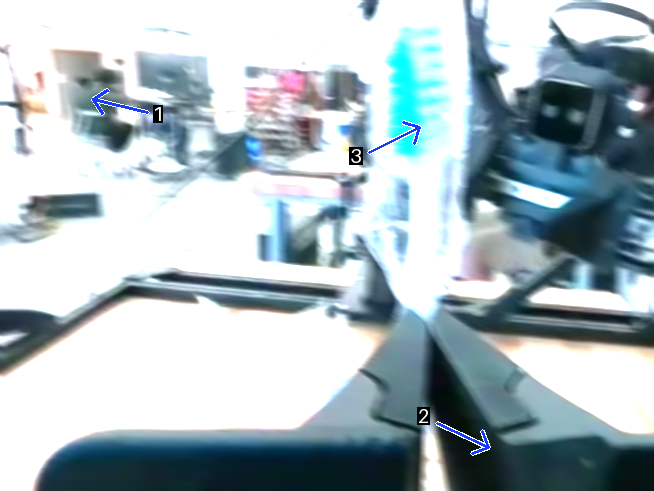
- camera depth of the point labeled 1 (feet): 16
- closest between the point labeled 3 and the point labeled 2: point labeled 2
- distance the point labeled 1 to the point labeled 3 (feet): 18
